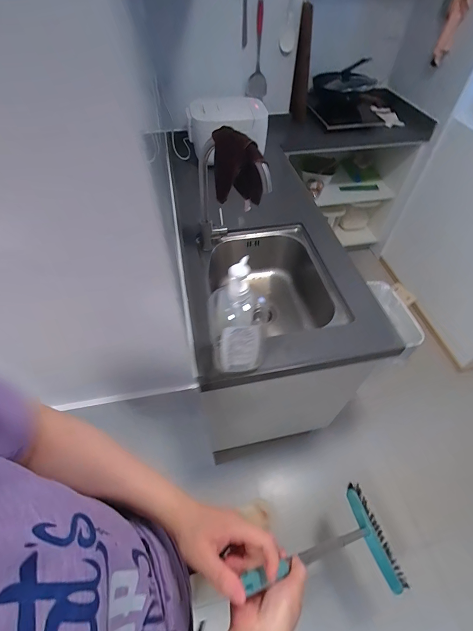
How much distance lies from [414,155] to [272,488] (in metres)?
1.915

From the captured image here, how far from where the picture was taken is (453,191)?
5.827 feet

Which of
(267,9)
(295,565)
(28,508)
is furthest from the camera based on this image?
(267,9)

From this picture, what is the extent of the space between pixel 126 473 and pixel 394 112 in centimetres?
211.7

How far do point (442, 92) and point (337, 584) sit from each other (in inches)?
90.22

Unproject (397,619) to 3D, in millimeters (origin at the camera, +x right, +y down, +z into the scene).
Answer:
(630, 1189, 1176)

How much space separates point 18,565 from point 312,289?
1207mm

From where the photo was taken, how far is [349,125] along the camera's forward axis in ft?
5.362

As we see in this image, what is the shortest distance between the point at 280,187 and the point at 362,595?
1.915m

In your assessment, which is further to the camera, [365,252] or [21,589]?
[365,252]

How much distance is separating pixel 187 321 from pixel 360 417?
1160 millimetres

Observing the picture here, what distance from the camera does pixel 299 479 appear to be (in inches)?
54.25

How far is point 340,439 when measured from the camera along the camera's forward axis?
58.22 inches

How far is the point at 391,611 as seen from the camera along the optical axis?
118.5cm

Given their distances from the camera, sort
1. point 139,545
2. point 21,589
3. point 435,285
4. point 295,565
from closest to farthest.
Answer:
point 21,589
point 139,545
point 295,565
point 435,285

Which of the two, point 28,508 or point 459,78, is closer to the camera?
point 28,508

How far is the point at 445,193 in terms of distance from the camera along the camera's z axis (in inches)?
70.88

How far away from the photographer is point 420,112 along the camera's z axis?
1.548 meters

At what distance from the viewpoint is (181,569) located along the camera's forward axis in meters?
0.396

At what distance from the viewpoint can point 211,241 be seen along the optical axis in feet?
3.447

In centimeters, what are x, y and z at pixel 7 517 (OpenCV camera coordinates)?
(-15.1, 13.3, 19.8)

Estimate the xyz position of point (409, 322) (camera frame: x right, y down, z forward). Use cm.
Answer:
(58.1, 2.3, 100.8)

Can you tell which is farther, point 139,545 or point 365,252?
point 365,252
